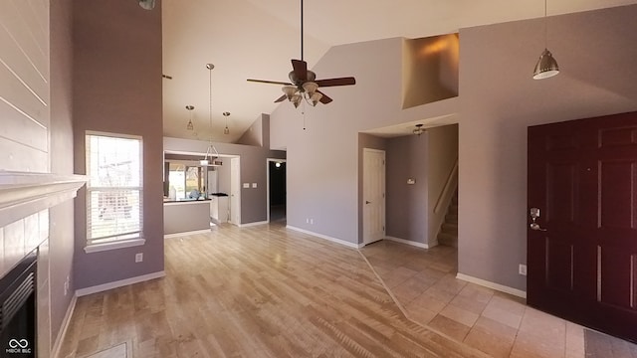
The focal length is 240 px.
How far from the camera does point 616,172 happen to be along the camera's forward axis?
87.5 inches

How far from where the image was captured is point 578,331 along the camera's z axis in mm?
2295

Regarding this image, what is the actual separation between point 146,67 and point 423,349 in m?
4.77

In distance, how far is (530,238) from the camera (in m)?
2.76

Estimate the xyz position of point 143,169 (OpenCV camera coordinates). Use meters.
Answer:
(-2.51, -0.14, 3.42)

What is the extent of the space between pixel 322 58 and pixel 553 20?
13.4 ft

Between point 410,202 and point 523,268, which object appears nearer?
point 523,268

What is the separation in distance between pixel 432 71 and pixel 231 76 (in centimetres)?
458

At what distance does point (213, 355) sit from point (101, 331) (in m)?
1.27

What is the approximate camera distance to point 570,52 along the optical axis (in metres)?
2.60

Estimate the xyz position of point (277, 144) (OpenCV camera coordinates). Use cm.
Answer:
(-130, -108, 749)

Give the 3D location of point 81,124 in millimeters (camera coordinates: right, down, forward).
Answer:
(-2970, -679, 2979)

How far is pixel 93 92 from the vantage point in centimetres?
304

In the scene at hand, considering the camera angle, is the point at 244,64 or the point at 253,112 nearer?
the point at 244,64

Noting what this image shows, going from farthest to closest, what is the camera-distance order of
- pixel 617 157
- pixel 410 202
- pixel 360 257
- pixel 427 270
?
pixel 410 202
pixel 360 257
pixel 427 270
pixel 617 157

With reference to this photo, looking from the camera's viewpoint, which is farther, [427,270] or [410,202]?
[410,202]

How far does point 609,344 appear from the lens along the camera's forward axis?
6.93 feet

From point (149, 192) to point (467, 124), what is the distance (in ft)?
15.3

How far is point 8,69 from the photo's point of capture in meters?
1.11

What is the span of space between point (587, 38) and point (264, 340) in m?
4.48

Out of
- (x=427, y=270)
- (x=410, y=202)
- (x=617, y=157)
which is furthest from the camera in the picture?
(x=410, y=202)

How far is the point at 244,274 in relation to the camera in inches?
143

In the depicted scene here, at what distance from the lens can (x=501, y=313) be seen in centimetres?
260
